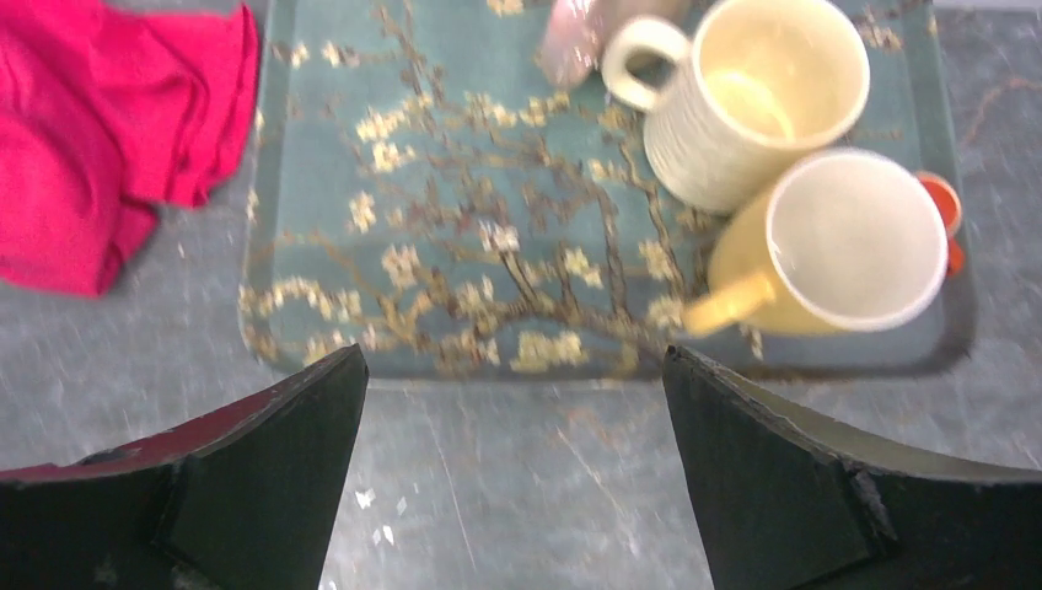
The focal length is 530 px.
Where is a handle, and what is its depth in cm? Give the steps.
Position in the image: (732, 301)
Opposite edges: (685, 325), (772, 285)
Apparent span = √((772 − 685)² + (325 − 285)²) = 96 px
True span ≈ 4.2 cm
Distance = focal length × true span ÷ apparent span = 530 × 4.2 ÷ 96 = 23.2 cm
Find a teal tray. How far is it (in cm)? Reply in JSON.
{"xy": [476, 242], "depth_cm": 33.6}
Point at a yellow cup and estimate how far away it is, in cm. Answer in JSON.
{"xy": [830, 255], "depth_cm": 26.1}
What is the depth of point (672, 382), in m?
0.14
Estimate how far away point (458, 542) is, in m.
0.31
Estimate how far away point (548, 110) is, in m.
0.35
